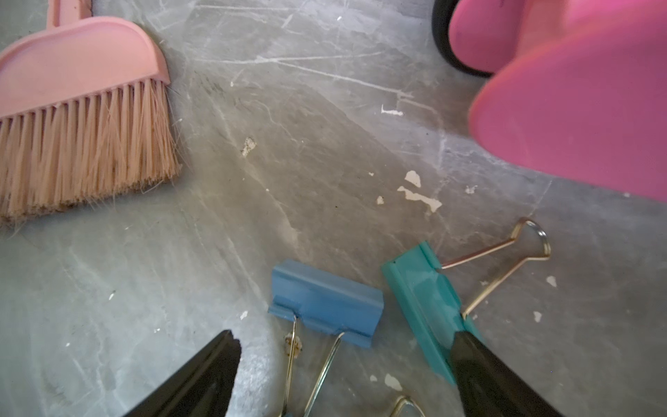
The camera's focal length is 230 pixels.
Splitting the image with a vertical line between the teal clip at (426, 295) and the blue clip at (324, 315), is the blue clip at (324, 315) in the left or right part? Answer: left
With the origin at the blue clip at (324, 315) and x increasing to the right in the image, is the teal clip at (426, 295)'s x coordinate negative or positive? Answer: positive
